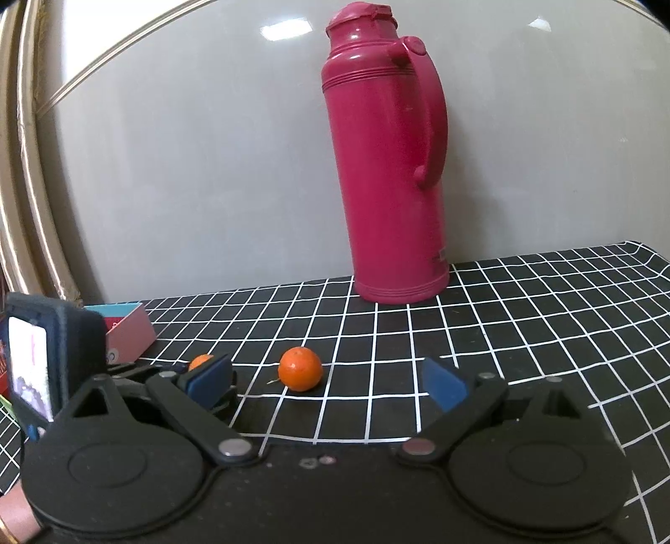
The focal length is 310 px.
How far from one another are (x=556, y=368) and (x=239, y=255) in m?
0.491

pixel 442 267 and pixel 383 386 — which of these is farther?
pixel 442 267

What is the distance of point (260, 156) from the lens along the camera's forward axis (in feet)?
1.491

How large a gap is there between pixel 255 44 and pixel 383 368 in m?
0.496

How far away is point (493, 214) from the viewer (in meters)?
0.431

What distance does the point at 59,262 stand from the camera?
0.534 meters

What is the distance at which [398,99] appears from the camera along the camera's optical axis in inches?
11.13

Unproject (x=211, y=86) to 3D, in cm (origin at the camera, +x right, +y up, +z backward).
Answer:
(-19.2, 32.5, -41.4)

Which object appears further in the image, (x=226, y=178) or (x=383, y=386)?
(x=226, y=178)

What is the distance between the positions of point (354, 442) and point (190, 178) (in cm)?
48.4

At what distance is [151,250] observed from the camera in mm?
558

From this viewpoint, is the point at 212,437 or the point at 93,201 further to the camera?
the point at 93,201

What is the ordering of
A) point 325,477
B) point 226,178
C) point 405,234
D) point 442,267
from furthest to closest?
1. point 226,178
2. point 442,267
3. point 405,234
4. point 325,477

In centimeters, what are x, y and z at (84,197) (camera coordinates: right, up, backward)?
(-56.0, 19.8, -53.6)

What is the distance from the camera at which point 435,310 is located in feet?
1.136

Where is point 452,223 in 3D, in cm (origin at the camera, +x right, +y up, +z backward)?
(19.3, 9.3, -44.9)

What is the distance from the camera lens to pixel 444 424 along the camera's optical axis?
6.3cm

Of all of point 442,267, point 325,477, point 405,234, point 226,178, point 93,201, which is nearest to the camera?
point 325,477

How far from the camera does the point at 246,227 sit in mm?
506

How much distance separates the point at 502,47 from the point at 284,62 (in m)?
0.344

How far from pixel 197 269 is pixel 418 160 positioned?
0.436 m

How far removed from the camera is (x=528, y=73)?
12.81 inches

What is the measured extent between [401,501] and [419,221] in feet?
1.076
